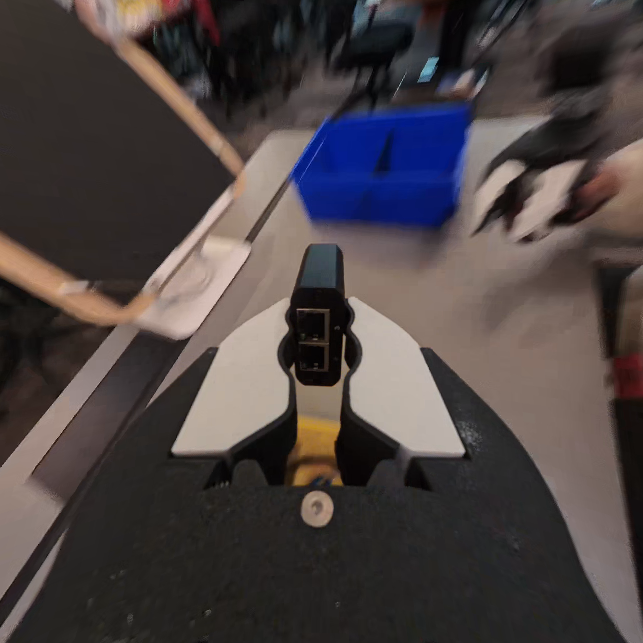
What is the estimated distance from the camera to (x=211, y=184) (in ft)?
1.402

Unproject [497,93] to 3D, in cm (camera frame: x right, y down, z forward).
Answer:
(127.9, -165.6, 196.4)

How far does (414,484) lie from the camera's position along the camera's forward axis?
0.063 m

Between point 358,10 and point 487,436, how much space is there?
5356 millimetres

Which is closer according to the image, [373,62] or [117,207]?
[117,207]

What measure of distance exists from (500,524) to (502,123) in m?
0.838

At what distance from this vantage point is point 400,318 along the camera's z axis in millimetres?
409

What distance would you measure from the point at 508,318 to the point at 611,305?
0.193 meters

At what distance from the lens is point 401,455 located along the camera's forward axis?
0.062 meters

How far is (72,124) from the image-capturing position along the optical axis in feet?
1.080

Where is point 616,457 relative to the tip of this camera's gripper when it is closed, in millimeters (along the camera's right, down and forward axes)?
(301, 148, 131)

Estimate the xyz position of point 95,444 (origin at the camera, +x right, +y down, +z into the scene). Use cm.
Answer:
(-33.5, 18.2, 40.0)

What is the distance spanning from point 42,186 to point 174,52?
5.114 m

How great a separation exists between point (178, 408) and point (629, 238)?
57.9 centimetres

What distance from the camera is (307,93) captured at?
2667mm

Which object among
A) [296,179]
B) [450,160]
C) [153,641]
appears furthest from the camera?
[450,160]

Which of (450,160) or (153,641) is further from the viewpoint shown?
(450,160)

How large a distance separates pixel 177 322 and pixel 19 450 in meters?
0.296

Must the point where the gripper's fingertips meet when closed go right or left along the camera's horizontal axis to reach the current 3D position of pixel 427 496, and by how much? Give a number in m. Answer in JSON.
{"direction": "right", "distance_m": 0.021}

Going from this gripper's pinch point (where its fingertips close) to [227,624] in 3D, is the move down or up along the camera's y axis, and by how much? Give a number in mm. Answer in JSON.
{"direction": "down", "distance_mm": 52}

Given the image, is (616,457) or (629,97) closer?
(616,457)

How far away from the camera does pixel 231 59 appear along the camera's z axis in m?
2.302

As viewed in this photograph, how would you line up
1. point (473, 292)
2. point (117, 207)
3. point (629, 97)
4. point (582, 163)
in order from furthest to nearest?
1. point (629, 97)
2. point (473, 292)
3. point (117, 207)
4. point (582, 163)

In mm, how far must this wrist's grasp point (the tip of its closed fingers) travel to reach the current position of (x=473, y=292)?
352

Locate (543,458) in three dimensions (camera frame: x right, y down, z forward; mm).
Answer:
(234, 145, 285)

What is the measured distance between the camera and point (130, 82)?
1.222 feet

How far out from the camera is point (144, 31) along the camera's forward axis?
6.282 ft
